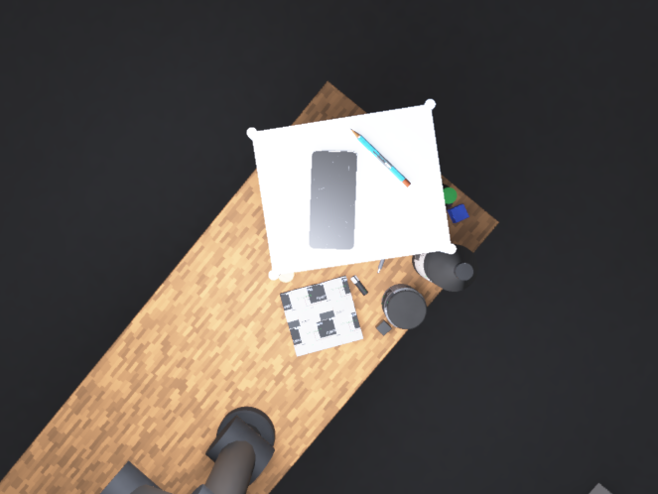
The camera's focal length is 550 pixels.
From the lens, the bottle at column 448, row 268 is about 0.98 m away.
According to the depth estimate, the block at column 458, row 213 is 1.22 m from the camera.
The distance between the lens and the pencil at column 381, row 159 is 0.83 m.
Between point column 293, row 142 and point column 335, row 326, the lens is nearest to point column 293, row 142.
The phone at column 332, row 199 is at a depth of 0.83 m.
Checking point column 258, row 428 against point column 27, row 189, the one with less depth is point column 258, row 428.
